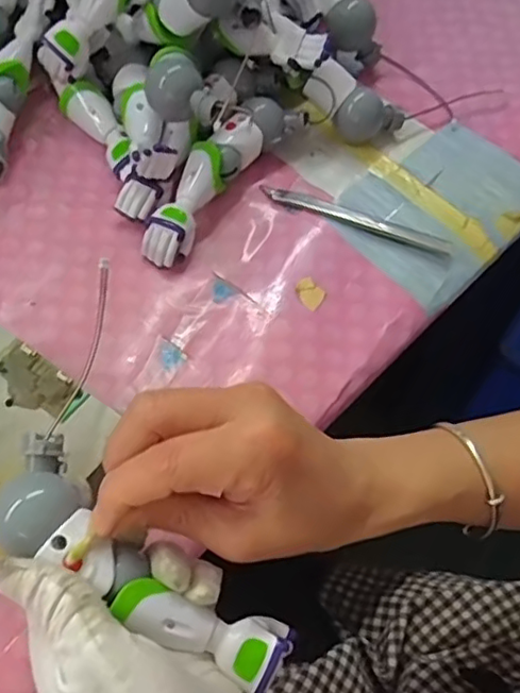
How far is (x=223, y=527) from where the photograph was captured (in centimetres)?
25.9

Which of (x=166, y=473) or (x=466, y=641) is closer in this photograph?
(x=166, y=473)

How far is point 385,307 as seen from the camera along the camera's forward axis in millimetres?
424

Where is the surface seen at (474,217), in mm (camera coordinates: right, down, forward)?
(149, -88, 464)

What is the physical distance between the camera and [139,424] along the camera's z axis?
24.5cm

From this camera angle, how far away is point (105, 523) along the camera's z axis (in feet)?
0.80

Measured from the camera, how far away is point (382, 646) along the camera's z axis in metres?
0.47

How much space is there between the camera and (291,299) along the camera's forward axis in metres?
0.42

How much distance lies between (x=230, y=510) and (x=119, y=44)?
0.38 metres

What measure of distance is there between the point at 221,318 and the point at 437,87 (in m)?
0.27

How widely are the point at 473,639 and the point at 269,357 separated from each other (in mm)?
263

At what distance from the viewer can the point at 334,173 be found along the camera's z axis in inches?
18.55

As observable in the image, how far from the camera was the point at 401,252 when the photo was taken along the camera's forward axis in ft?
1.45

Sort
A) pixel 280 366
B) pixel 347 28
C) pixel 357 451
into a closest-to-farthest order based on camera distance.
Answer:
1. pixel 357 451
2. pixel 280 366
3. pixel 347 28

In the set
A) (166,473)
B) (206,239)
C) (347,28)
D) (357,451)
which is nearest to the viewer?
(166,473)

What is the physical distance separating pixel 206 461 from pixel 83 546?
6.3cm

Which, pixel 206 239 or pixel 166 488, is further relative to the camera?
pixel 206 239

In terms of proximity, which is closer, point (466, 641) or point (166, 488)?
point (166, 488)

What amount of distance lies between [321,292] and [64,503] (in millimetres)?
223

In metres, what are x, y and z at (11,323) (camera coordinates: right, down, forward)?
(-0.156, -0.013, 0.403)

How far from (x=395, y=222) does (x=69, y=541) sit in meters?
0.31

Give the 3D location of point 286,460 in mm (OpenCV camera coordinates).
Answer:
(10, 44, 243)

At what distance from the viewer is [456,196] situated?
46.9cm
